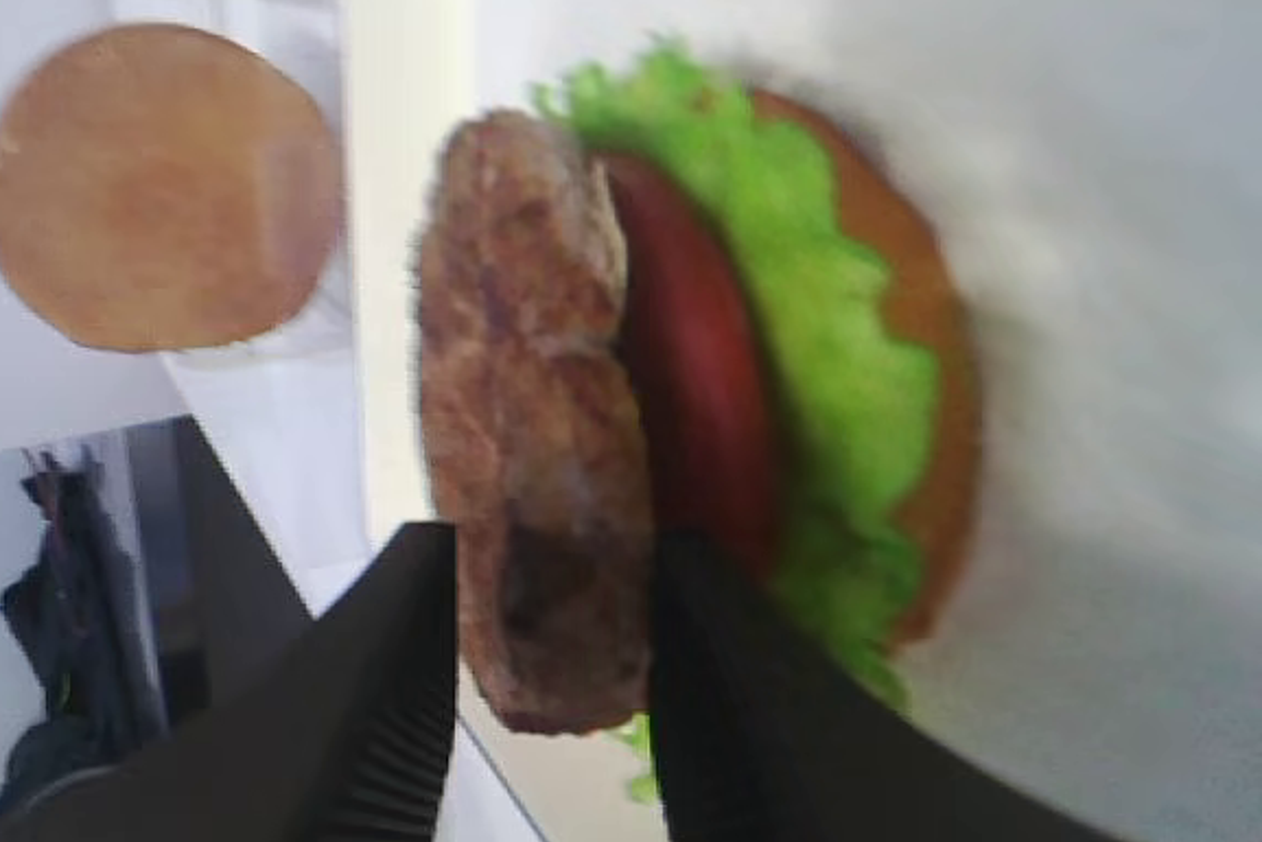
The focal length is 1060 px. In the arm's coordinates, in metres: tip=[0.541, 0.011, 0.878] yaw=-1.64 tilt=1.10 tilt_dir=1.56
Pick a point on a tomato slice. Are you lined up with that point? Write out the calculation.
Tomato slice: pixel (705, 394)
Spot straight below the gripper: (564, 579)
Offset right in the picture ≈ -0.004 m
Offset up in the picture ≈ 0.017 m
Picture right, in the arm's axes = (cos(yaw), sin(yaw)) = (cos(-1.64), sin(-1.64)) = (-0.069, -0.998)
Picture up, in the arm's axes = (-sin(yaw), cos(yaw)) = (0.998, -0.069)
Move = offset right * picture right + offset up * picture up = -0.004 * (-0.069, -0.998) + 0.017 * (0.998, -0.069) = (0.017, 0.003) m
Target = tip + move = (0.541, 0.011) + (0.017, 0.003) = (0.558, 0.014) m
Length of the move = sqrt(0.017^2 + 0.003^2) = 0.017 m
Lined up (within 0.02 m)? 0.017 < 0.02, so yes
